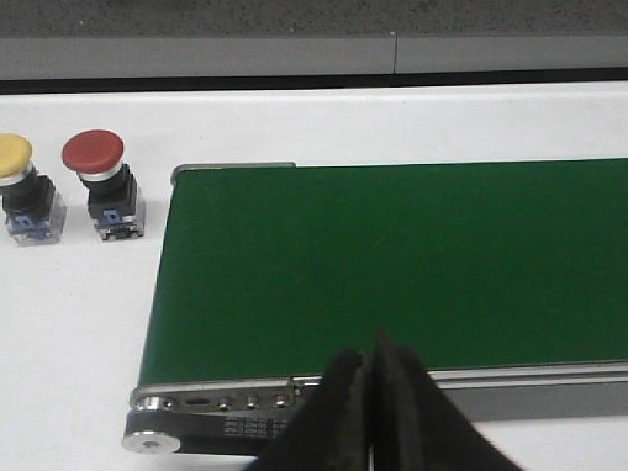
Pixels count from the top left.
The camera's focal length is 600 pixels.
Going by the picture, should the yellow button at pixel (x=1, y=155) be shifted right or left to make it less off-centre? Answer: Right
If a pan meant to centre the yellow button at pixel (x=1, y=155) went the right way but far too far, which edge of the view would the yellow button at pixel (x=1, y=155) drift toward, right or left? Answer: Right
